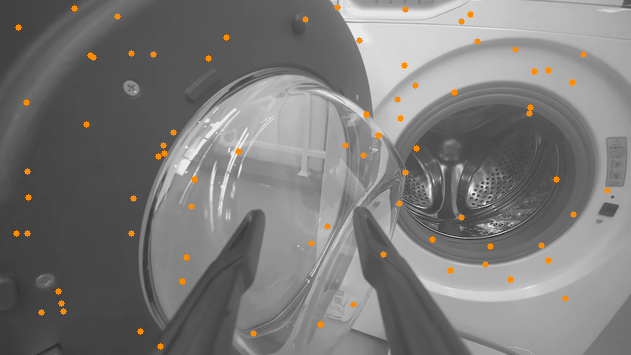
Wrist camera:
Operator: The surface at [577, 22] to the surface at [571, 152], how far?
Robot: 0.187 m.
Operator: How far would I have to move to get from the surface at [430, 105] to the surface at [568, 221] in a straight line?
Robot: 0.303 m.
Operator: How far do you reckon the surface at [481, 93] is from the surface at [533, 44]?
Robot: 0.088 m.
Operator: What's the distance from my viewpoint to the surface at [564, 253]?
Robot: 0.404 m.
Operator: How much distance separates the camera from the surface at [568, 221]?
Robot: 0.386 m.
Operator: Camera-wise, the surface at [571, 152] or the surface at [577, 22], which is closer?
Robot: The surface at [577, 22].
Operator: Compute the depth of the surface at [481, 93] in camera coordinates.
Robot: 0.371 m.
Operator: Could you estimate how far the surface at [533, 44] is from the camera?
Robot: 0.322 m.
